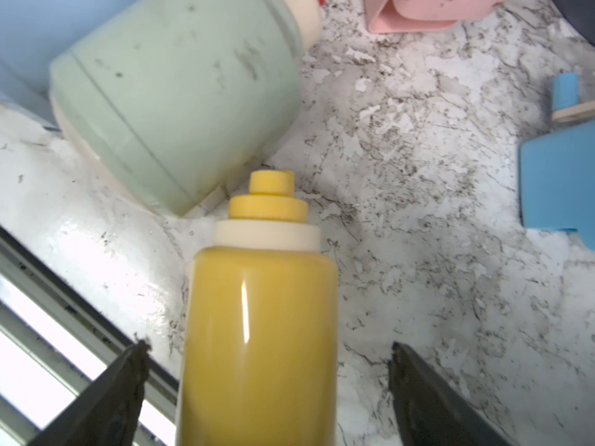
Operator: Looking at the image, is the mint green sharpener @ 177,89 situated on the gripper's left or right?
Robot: Left
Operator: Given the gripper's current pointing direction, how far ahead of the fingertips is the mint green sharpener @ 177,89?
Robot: Around 0.6in
